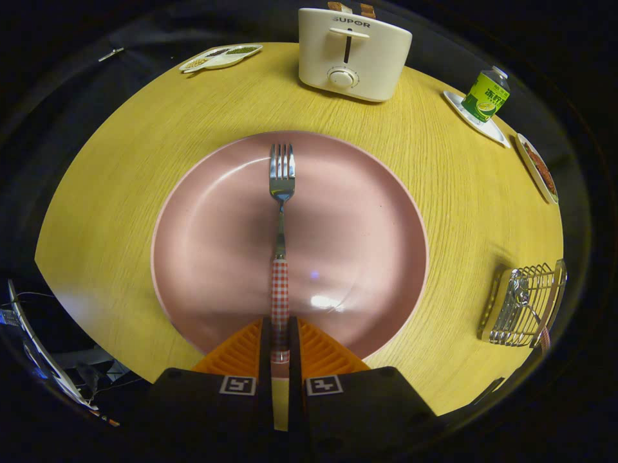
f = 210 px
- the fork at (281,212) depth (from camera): 16.5 centimeters
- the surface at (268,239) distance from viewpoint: 16.0 centimeters
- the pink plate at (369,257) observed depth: 15.9 centimeters
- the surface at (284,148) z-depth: 17.3 centimeters
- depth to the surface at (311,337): 11.2 centimeters
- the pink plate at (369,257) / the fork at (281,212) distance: 8.0 centimeters
